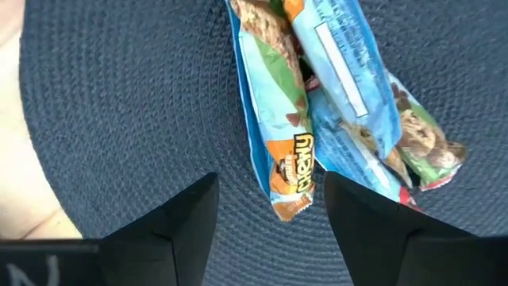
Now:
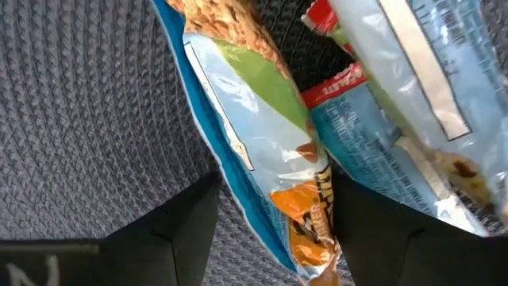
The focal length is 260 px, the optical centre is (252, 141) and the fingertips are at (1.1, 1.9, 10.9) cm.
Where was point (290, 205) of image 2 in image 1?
[276, 151]
